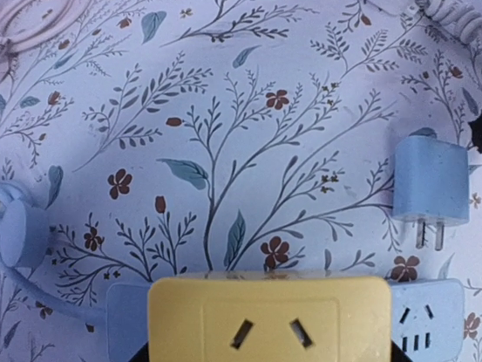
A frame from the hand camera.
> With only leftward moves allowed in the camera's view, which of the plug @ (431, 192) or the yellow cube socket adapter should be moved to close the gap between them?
The plug.
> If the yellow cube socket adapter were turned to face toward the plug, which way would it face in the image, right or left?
Right.
